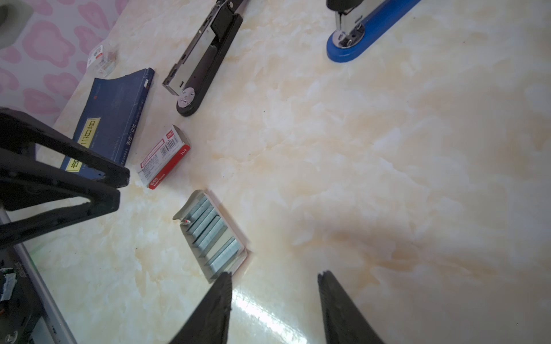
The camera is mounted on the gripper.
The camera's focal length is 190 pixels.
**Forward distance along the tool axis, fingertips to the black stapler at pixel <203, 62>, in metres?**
Close to 0.238 m.

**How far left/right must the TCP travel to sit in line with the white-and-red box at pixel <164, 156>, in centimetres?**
Just about 12.7 cm to the left.

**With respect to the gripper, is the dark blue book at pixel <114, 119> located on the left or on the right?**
That's left.

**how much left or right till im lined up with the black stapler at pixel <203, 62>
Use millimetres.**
Should be 93 mm to the left.

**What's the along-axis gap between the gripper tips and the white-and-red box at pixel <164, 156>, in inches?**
6.0 in from the fingertips.

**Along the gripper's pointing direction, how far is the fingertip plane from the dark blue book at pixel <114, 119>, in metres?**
Roughly 0.252 m ahead of the tips.

